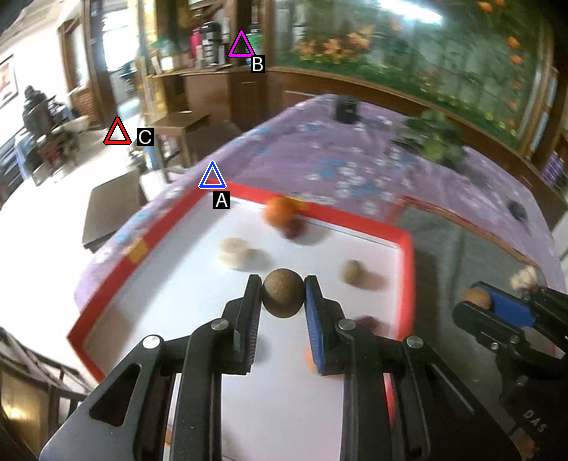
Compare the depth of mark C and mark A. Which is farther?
mark C
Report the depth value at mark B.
111.4 cm
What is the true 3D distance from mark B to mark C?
241.9 cm
